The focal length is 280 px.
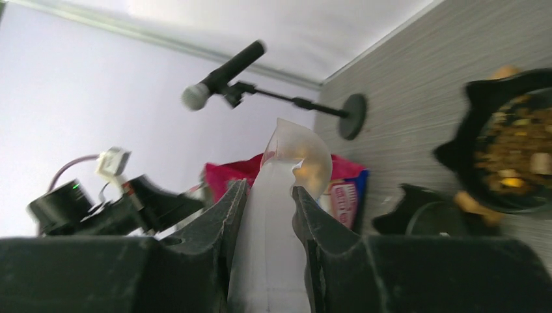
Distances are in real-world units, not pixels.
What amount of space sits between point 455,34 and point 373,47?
9.50 inches

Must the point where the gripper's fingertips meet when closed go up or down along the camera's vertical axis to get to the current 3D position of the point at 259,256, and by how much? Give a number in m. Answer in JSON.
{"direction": "down", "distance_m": 0.018}

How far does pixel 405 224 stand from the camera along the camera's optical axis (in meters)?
0.379

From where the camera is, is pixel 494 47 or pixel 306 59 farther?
pixel 306 59

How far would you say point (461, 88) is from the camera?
37.8 centimetres

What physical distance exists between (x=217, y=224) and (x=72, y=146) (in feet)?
2.914

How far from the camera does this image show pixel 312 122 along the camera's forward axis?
3.043ft

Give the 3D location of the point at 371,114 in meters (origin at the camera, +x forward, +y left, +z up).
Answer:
(0.588, -0.196, 0.090)

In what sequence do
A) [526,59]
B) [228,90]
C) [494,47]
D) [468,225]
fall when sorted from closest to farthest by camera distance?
1. [468,225]
2. [526,59]
3. [494,47]
4. [228,90]

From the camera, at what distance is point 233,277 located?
0.288ft

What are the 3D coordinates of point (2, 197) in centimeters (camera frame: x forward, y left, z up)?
(73.5, 72.5, -10.6)

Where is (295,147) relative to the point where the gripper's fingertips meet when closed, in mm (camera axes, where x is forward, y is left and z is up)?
(32, -14, 24)

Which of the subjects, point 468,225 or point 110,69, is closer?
point 468,225

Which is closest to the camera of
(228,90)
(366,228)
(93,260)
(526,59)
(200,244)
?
(93,260)

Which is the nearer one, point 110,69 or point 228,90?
point 228,90

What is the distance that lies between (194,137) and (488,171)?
0.759 m

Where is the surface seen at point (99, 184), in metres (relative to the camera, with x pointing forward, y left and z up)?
(0.792, 0.506, -0.076)

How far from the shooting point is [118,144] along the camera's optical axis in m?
0.812

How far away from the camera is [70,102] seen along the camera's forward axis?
0.782 meters

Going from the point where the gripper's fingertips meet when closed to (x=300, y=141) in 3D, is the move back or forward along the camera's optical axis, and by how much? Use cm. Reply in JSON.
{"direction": "forward", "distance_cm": 3.7}

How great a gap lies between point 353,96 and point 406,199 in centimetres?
35.1

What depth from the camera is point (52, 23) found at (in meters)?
0.774

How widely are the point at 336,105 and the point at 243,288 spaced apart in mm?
726

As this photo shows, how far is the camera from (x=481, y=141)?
301mm

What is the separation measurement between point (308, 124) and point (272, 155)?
78.9 centimetres

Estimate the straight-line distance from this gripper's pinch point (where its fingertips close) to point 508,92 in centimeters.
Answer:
27.3

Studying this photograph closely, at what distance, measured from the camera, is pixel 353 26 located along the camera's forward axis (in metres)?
0.608
